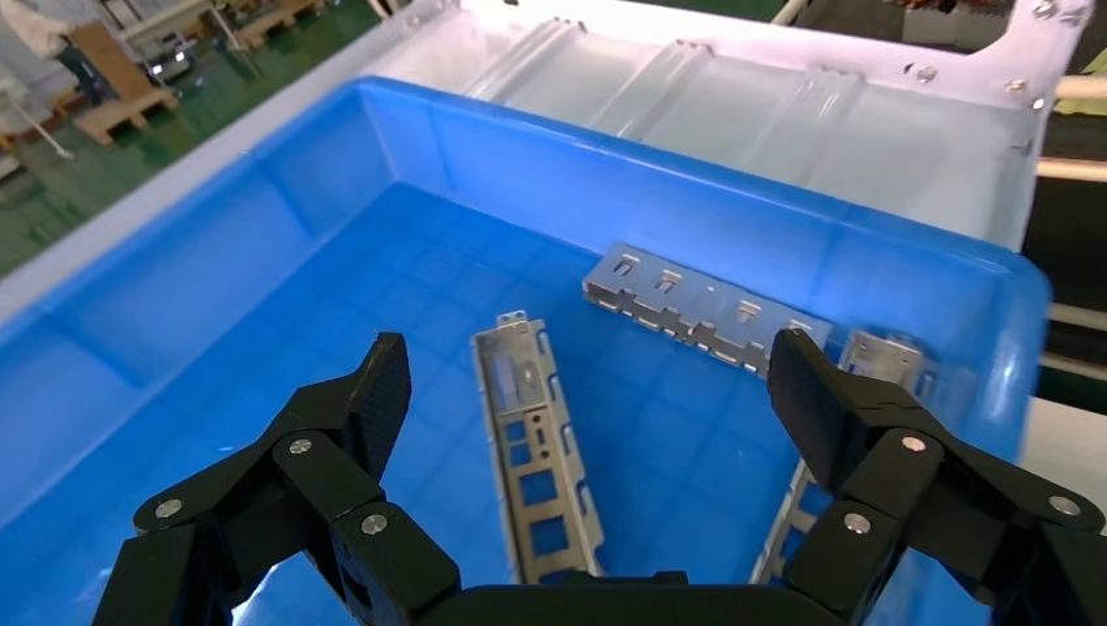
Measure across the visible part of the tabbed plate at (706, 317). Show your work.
Real size ≈ 3.6 cm
Opposite edges: (692, 346), (718, 279)
Size in pixels = sqrt((718 - 692)^2 + (346 - 279)^2) = 72 px
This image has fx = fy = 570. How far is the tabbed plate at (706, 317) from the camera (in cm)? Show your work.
Depth = focal length * real size / size in pixels = 570 * 3.6 / 72 = 28.5 cm
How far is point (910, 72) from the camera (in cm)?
38.6
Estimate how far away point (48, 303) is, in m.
0.254
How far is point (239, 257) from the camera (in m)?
0.320
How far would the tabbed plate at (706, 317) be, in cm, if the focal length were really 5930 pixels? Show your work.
Depth = focal length * real size / size in pixels = 5930 * 3.6 / 72 = 296.5 cm
